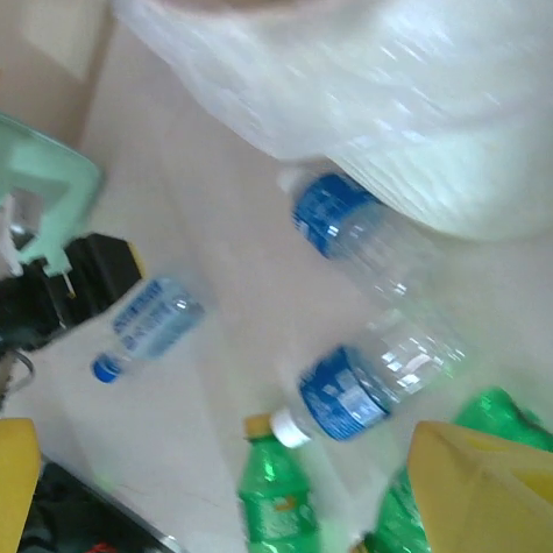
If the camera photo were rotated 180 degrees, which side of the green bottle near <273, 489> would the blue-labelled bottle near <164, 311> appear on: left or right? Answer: Right
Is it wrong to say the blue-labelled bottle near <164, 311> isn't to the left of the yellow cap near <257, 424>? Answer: Yes
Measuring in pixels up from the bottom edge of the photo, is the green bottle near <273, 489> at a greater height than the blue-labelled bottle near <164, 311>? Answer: No
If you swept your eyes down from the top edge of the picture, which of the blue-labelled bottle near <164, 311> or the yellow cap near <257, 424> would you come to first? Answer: The blue-labelled bottle
